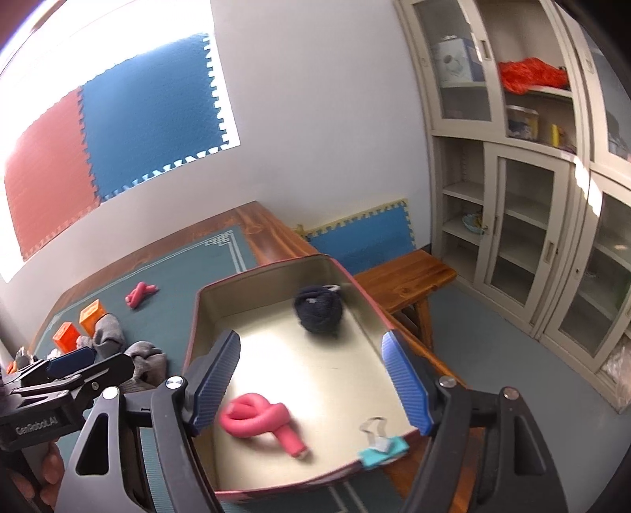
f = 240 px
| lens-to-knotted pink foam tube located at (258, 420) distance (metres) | 0.159 |
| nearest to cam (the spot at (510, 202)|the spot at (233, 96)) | spot at (233, 96) |
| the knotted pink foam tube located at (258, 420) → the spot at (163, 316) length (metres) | 0.298 |
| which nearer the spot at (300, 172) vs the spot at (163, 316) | spot at (163, 316) |
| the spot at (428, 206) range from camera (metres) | 1.280 |
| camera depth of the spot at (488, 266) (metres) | 1.059 |
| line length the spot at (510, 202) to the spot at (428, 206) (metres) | 0.510 |
